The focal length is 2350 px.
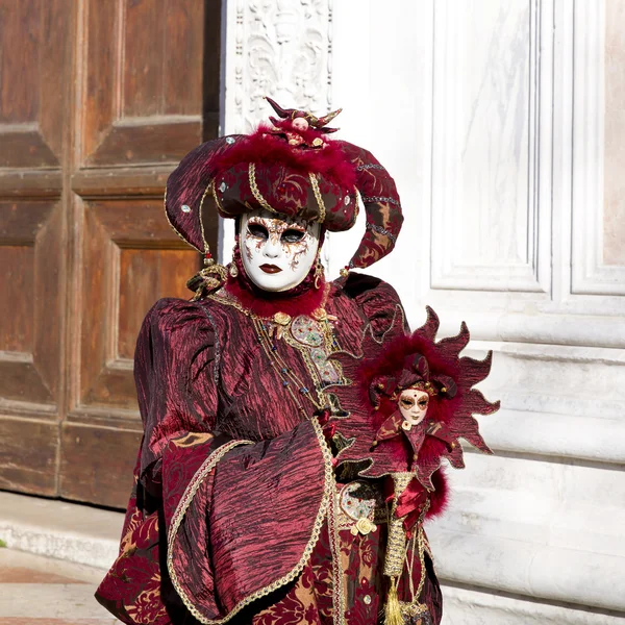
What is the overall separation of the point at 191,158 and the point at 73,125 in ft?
14.0

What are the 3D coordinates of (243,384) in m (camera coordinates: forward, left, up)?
(5.16, 0.15, -0.16)

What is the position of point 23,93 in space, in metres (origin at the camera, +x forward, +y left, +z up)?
(9.98, 1.23, 0.93)

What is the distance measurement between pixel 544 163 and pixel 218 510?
116 inches

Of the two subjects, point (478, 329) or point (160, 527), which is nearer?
point (160, 527)

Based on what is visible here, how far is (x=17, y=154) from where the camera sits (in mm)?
10008

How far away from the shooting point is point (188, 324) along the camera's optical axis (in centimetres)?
516

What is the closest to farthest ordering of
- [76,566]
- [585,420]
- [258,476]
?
[258,476] < [585,420] < [76,566]

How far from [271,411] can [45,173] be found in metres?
4.84

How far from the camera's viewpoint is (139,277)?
30.7 feet

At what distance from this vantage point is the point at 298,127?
524 centimetres

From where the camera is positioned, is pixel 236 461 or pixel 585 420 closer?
pixel 236 461

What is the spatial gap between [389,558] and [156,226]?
4440 millimetres

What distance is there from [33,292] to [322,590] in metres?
5.08

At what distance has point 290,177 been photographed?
16.7 feet

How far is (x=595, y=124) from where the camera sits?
24.1ft

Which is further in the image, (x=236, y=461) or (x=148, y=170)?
(x=148, y=170)

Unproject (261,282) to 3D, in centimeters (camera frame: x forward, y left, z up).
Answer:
(524, 11, 7)

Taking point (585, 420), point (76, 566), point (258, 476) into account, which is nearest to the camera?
point (258, 476)

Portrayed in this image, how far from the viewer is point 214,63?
29.3ft

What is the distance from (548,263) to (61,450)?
9.49ft

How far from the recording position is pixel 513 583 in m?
7.04

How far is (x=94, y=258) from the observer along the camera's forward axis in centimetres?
955
